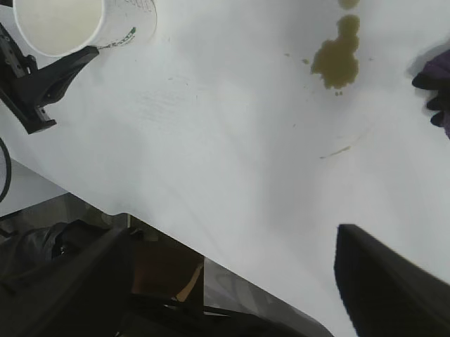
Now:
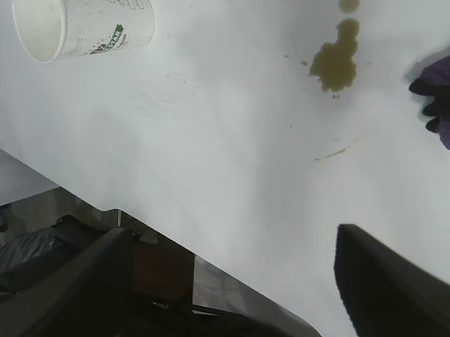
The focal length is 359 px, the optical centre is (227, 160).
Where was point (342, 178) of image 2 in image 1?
[347, 176]
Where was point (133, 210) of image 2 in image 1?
[142, 214]
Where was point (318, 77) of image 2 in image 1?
[320, 75]
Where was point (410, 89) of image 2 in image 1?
[413, 84]
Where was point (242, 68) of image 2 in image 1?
[244, 68]
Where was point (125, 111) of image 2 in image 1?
[129, 115]
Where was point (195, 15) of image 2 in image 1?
[195, 18]
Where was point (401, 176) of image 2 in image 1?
[408, 172]
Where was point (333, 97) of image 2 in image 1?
[336, 94]
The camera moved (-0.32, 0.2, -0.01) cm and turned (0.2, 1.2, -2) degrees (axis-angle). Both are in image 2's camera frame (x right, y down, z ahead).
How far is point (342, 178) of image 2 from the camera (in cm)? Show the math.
Same point in image 1: (347, 176)
Lens distortion: small
With the camera's turn undone = (347, 176) rotated by (-0.2, -1.2, 2) degrees = (338, 181)
Shift in x = 338 - 342 = -4 px, too small to triangulate
Depth ~ 30.8 cm
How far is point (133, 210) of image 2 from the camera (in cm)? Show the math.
Same point in image 1: (142, 214)
Lens distortion: small
With the camera's turn undone = (142, 214) rotated by (-0.2, -1.2, 2) degrees = (132, 212)
Shift in y = 212 - 210 = 2 px, too small to triangulate
Depth ~ 48.4 cm
